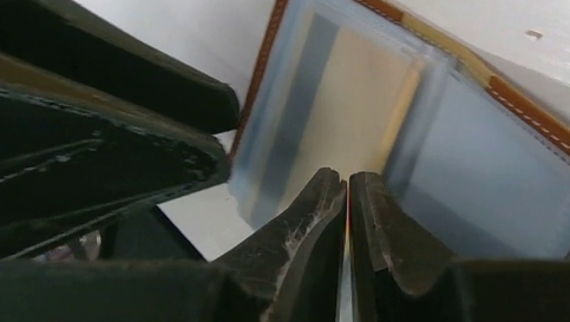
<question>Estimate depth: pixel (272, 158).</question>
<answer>203mm</answer>
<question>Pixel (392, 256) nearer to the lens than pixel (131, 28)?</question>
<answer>yep</answer>
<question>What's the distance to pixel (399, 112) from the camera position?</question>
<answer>151mm</answer>
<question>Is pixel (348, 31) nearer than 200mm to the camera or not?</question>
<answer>yep</answer>
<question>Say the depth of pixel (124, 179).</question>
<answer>159mm</answer>
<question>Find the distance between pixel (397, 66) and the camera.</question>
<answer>151mm</answer>
